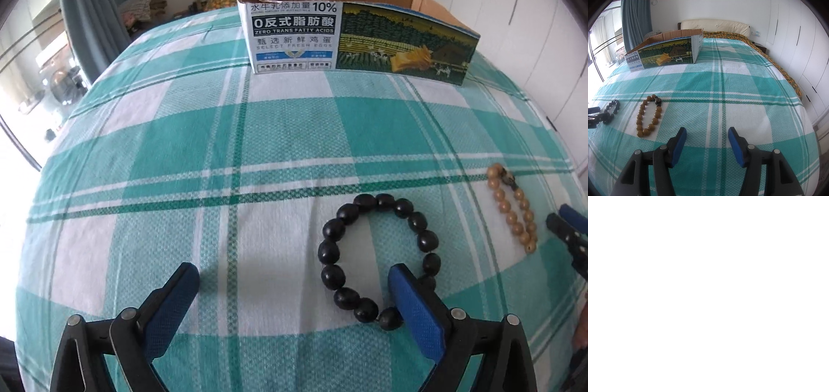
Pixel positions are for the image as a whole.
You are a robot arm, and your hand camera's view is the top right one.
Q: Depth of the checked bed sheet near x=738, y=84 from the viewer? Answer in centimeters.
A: Approx. 18.9 cm
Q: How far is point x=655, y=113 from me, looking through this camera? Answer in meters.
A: Approx. 0.135 m
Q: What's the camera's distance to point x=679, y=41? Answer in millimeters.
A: Approx. 195 mm
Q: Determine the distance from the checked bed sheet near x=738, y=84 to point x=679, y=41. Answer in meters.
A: Approx. 0.186 m
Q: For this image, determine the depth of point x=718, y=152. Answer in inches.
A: Approx. 4.1 in
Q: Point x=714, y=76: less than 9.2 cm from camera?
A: No
